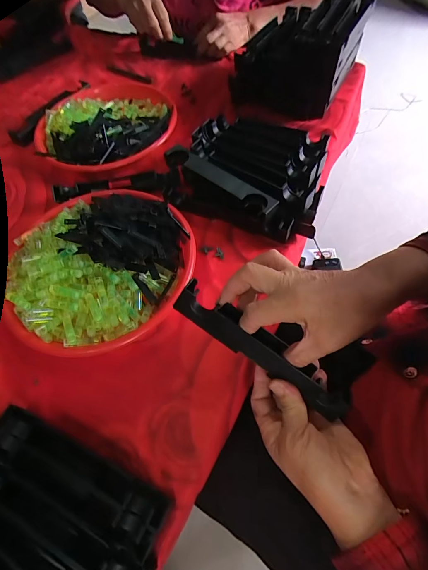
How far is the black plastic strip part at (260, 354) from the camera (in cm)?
31.3
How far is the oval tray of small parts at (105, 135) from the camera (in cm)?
56.8
